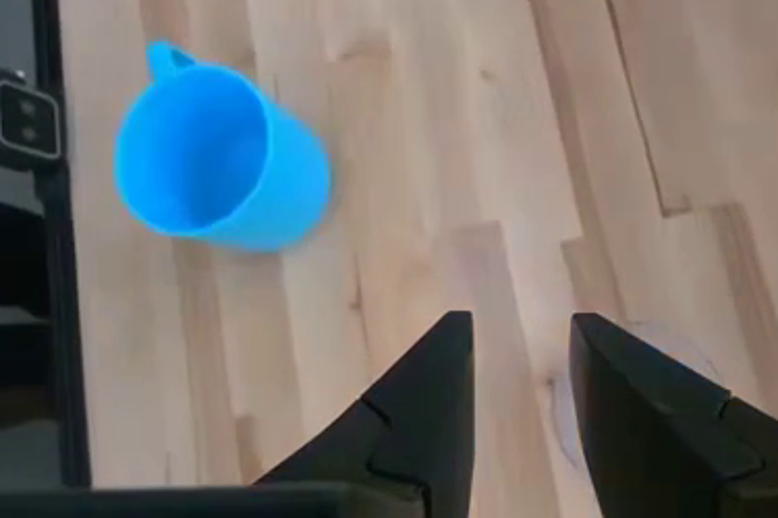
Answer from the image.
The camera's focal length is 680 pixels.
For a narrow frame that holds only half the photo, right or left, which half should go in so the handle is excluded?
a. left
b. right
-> b
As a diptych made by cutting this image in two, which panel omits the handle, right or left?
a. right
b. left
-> a
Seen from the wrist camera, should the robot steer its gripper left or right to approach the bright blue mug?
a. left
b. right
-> a
